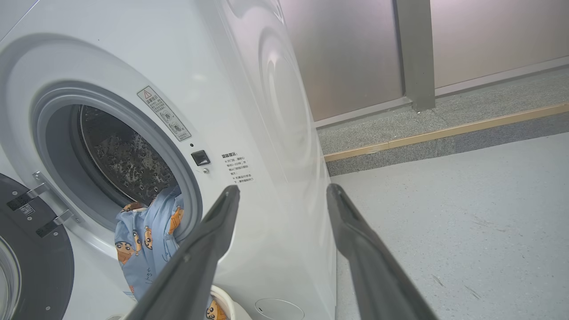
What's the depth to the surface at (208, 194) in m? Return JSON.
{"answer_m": 0.36}
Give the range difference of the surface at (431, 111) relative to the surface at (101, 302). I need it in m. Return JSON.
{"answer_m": 0.41}
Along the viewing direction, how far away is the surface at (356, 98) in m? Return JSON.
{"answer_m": 1.12}
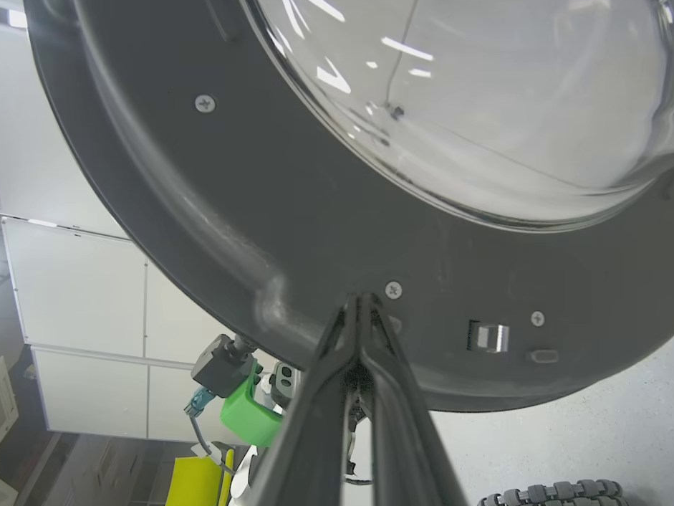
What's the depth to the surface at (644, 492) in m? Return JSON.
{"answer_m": 0.41}
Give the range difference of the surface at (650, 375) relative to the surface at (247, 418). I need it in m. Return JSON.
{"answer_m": 0.23}
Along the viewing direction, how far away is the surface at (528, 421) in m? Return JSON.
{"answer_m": 0.61}
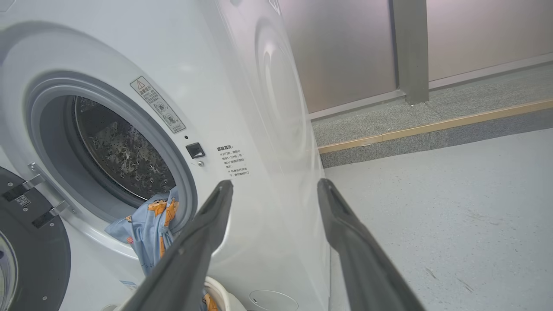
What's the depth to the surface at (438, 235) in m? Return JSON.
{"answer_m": 0.55}
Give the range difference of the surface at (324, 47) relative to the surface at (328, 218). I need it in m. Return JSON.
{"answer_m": 0.93}
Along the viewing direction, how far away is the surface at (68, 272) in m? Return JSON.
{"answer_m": 0.46}
